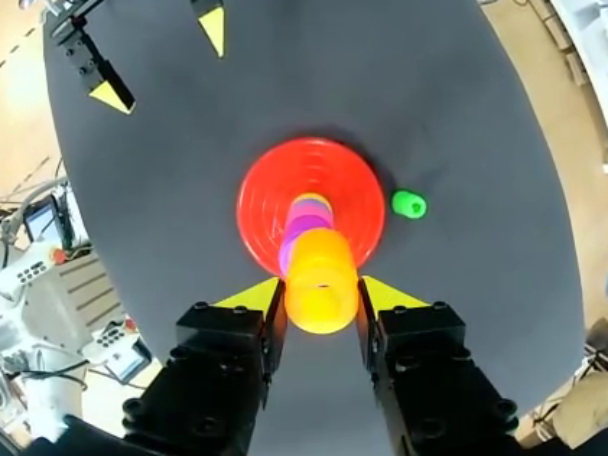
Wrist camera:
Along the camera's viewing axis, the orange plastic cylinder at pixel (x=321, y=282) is 0.10m out.
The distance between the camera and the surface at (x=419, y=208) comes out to 0.31m.
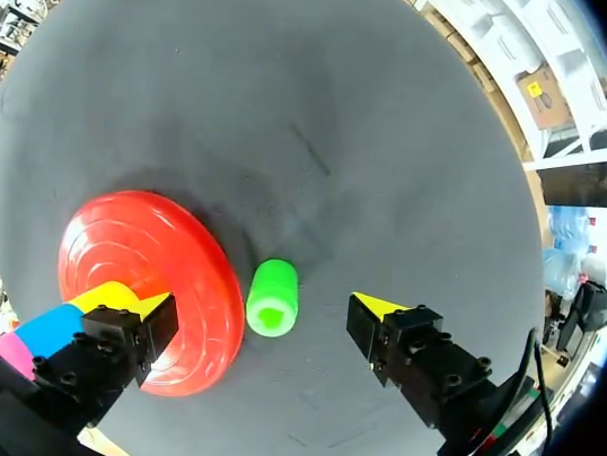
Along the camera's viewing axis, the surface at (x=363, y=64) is 0.14m out.
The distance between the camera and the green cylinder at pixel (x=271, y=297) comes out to 0.10m.
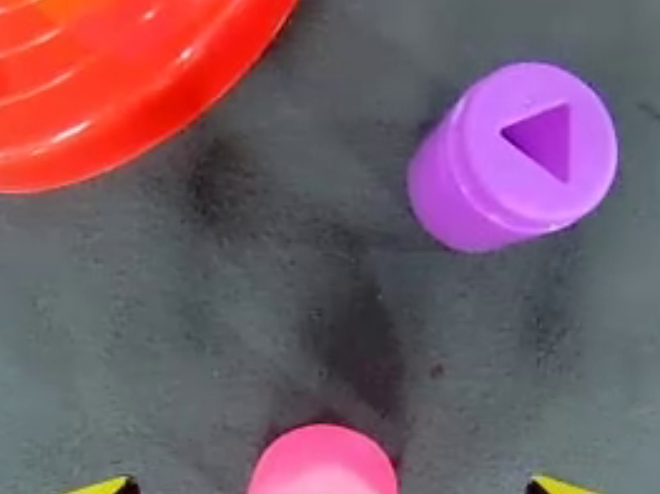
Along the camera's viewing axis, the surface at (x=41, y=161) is 0.13m out.
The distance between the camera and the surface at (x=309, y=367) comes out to 0.14m.
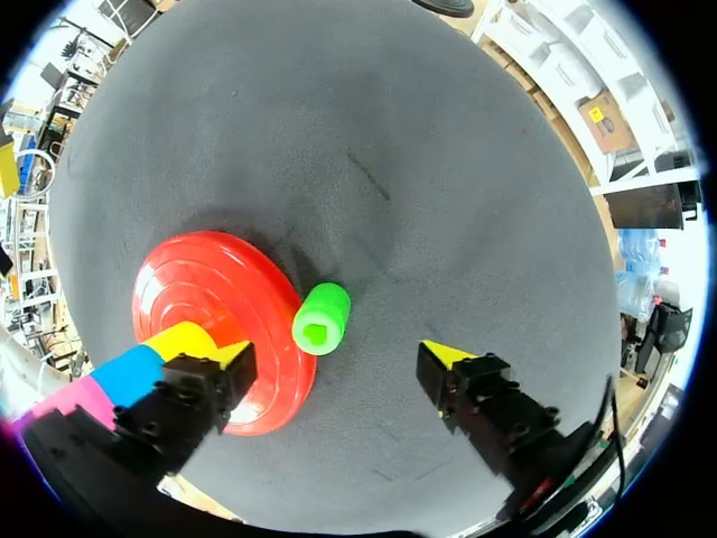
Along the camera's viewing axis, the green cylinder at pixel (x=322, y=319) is 0.10m out.
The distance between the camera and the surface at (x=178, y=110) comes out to 0.15m.
